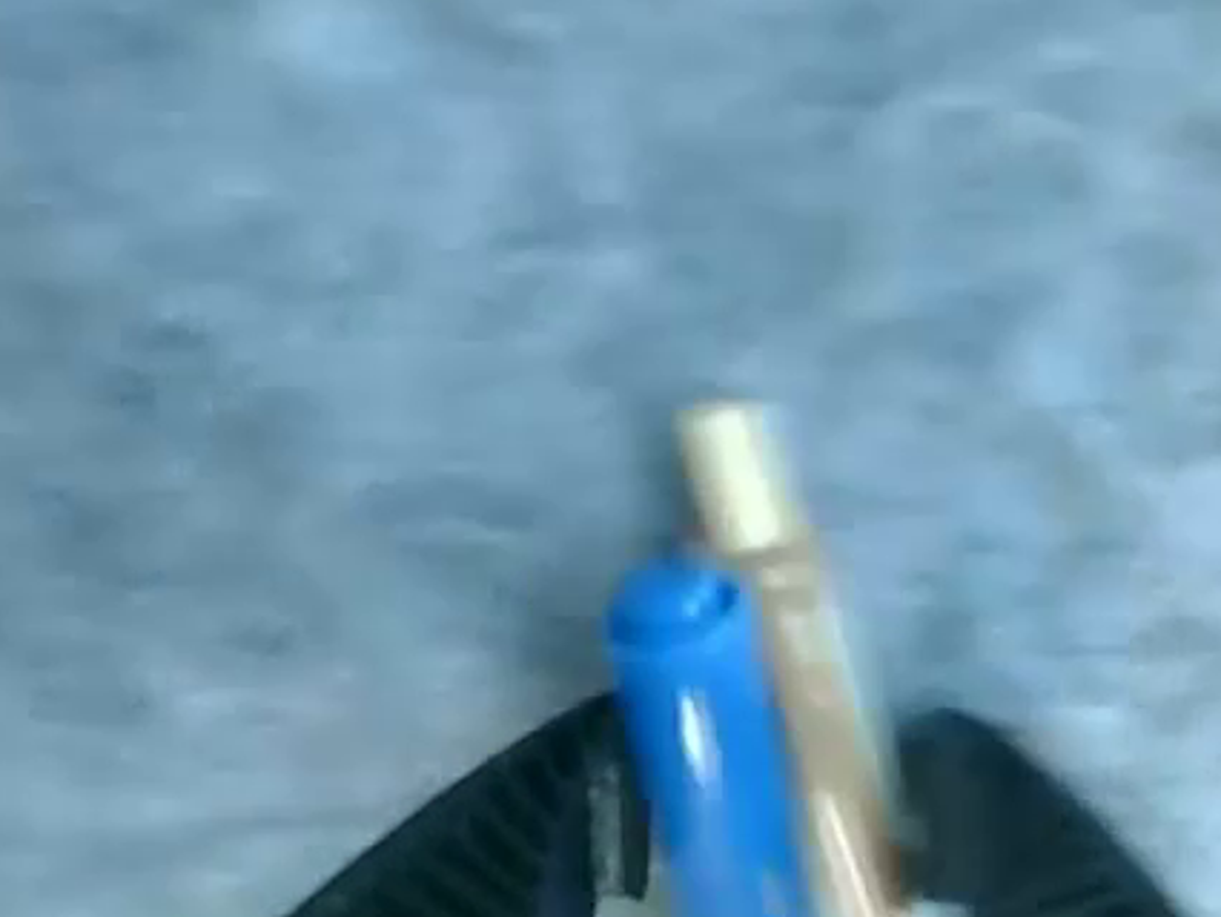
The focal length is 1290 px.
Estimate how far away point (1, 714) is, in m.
0.137
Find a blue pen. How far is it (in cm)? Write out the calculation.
Location: (700, 714)
Endpoints: (670, 880), (795, 850)
Size in pixels = √((795 - 670)² + (880 - 850)²) = 129 px
True size ≈ 1.2 cm
Distance from the camera = focal length × true size / size in pixels = 1290 × 1.2 / 129 = 12.0 cm
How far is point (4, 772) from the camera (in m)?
0.139
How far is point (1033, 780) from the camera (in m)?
0.114
